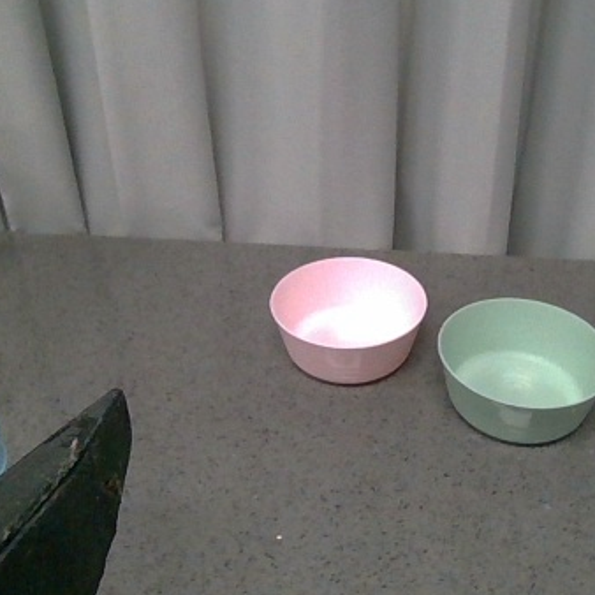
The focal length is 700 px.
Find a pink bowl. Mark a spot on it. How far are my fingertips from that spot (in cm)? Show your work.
Where the fingertips would meet: at (401, 408), depth ≈ 10.0 cm
Pink bowl: at (347, 314), depth ≈ 58.5 cm
Ahead = object depth − fingertip depth = 58.5 − 10.0 = 48.5 cm
Right of the fingertips ≈ -0.7 cm
Down from the fingertips ≈ 3.0 cm
Straight-line distance = √(ahead² + right² + down²) = √(48.5² + (-0.7)² + 3.0²) = 48.6 cm
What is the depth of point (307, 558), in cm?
39.1
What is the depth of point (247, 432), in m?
0.476
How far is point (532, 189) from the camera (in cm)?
68.4
